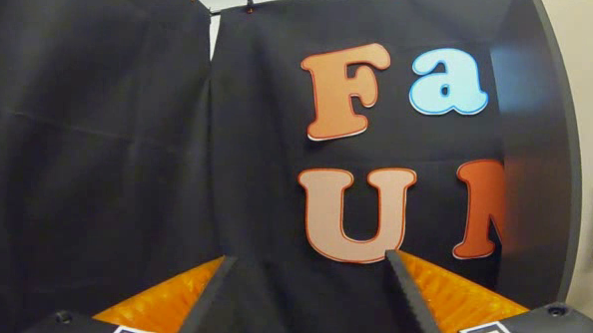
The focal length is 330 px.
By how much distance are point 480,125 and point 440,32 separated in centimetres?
34.7

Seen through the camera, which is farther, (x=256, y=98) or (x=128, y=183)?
(x=256, y=98)

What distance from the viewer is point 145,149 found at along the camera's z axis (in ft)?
2.36

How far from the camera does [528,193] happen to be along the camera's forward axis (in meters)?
0.48

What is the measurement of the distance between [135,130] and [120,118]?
0.184 ft

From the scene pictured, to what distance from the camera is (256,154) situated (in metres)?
0.94

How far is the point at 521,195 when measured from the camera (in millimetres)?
524

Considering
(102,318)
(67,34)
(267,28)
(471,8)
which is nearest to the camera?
(102,318)

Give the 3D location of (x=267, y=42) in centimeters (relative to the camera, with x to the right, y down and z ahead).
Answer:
(-10.1, -46.2, 97.5)

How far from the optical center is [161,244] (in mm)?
741

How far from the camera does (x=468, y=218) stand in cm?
73.2

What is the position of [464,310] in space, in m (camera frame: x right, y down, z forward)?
(0.058, 0.062, 0.092)

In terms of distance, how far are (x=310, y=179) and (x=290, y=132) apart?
173 mm

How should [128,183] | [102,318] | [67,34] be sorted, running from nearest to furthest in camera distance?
[102,318] → [67,34] → [128,183]

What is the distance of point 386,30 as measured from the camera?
86.7 centimetres

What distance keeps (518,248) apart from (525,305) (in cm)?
14.5

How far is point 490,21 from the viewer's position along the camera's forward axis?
2.446ft

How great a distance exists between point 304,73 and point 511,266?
0.82 meters

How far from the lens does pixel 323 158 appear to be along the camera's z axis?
888 mm

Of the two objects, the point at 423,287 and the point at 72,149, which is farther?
the point at 72,149

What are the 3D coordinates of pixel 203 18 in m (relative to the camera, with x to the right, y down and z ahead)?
(-0.330, -0.562, 0.947)

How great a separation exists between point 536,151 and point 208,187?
0.82 metres

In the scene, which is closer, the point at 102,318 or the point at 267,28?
the point at 102,318
